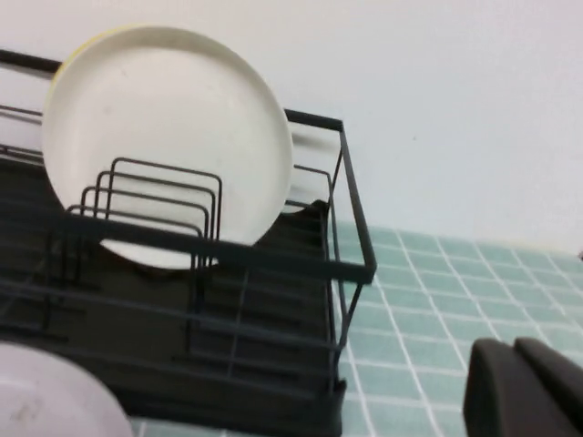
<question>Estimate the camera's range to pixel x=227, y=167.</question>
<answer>~43.4 centimetres.</answer>
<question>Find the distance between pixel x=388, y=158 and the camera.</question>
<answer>~54.5 centimetres.</answer>
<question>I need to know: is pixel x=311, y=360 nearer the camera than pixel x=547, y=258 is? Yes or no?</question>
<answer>Yes.</answer>
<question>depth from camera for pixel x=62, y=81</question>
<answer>~40.2 centimetres.</answer>
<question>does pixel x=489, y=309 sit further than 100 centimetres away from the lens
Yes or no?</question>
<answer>No.</answer>
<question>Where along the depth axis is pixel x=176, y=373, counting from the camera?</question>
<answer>~34.0 centimetres.</answer>
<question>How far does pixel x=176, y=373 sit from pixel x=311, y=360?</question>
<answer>~9.2 centimetres.</answer>
